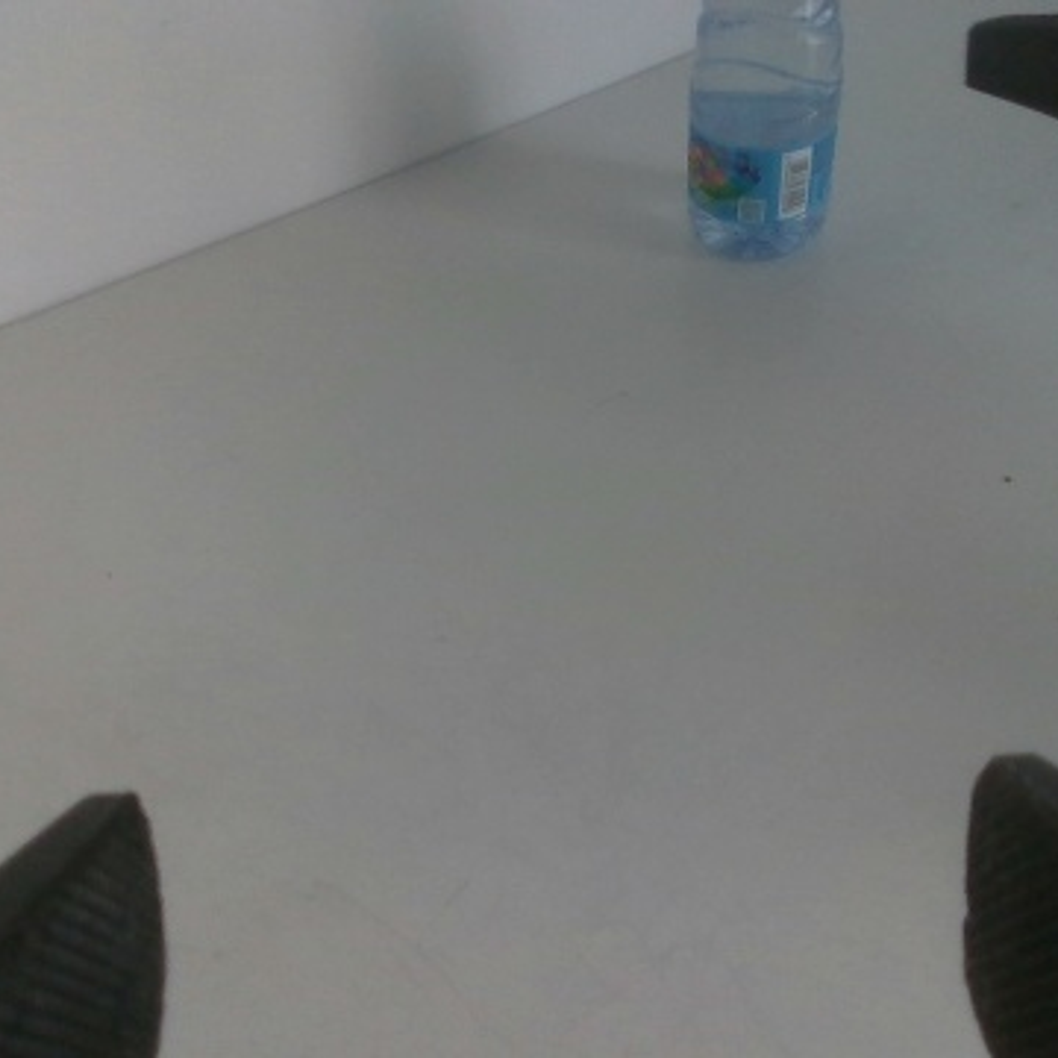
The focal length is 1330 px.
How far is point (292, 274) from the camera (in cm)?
64.0
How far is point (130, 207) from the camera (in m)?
0.616
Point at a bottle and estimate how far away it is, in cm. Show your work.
Pixel: (768, 133)
Edges: (689, 130), (836, 130)
Size in pixels = 836 - 689 = 147 px
Actual size ≈ 6.3 cm
Depth = focal length * actual size / size in pixels = 1330 * 6.3 / 147 = 57.0 cm
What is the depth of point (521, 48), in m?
0.684
